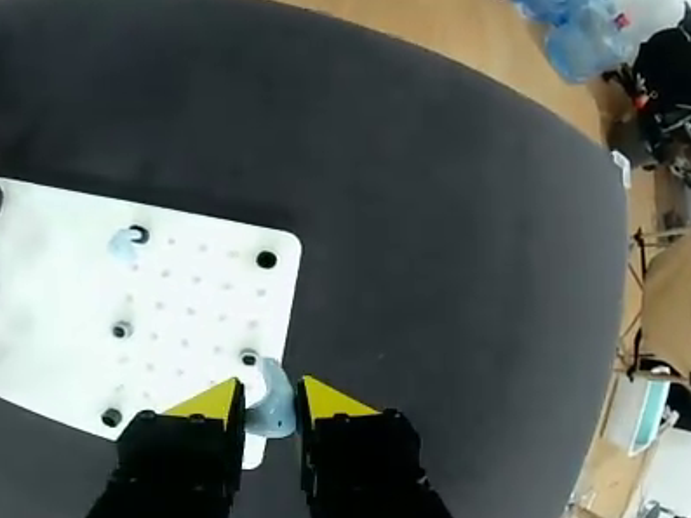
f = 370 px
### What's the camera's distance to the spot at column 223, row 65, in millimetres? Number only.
227

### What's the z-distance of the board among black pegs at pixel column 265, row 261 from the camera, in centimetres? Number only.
21.4

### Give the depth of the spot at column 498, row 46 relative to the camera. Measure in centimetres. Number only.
127.3

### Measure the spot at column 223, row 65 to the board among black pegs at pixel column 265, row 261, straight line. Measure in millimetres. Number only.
146

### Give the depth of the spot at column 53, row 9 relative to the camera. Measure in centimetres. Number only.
18.6

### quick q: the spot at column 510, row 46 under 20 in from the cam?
no

